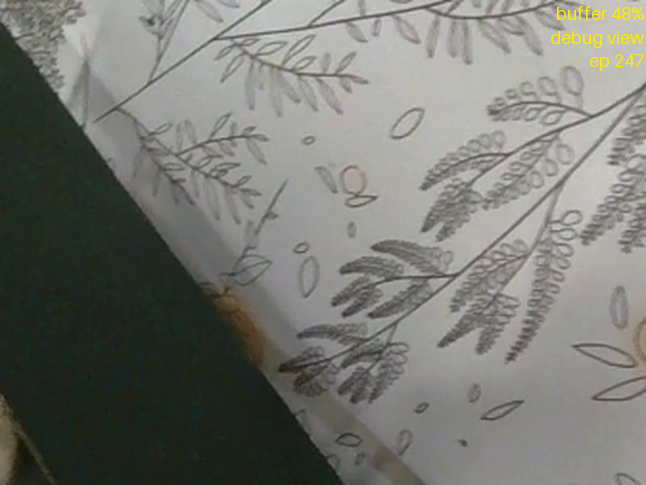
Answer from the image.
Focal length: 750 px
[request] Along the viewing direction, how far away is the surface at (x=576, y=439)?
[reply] Depth: 12.7 centimetres.
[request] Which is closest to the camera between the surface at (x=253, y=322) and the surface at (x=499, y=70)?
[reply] That would be the surface at (x=499, y=70).
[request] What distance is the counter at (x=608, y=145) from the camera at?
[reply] The counter at (x=608, y=145) sits about 12.1 centimetres away.
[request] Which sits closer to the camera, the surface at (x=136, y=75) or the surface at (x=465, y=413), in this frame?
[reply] The surface at (x=465, y=413) is closer to the camera.
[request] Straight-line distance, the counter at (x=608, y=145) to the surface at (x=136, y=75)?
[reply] Estimated: 11.8 centimetres.
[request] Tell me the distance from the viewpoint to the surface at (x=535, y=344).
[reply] 13.1 centimetres from the camera.
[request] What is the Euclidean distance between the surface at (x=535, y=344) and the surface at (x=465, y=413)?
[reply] Roughly 2.1 centimetres.
